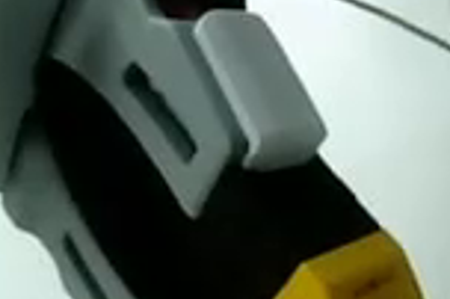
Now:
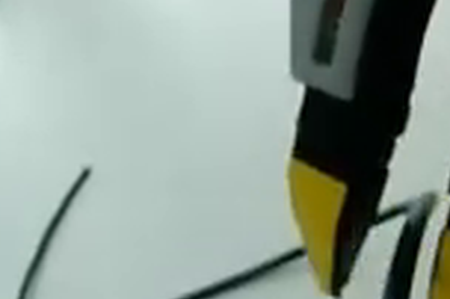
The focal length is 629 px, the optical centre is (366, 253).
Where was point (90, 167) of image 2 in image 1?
out of view
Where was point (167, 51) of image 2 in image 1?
hidden
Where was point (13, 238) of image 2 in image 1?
out of view
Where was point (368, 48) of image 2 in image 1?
moved
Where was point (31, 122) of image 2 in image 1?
out of view
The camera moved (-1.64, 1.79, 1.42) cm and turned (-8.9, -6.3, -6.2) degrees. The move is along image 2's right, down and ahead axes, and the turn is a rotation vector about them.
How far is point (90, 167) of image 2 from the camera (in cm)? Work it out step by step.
Match in image 1: out of view, so can't triangulate
Depth by eye ~ 47.1 cm
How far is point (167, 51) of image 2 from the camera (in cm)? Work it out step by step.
Match in image 1: hidden, so can't triangulate
Depth by eye ~ 57.3 cm
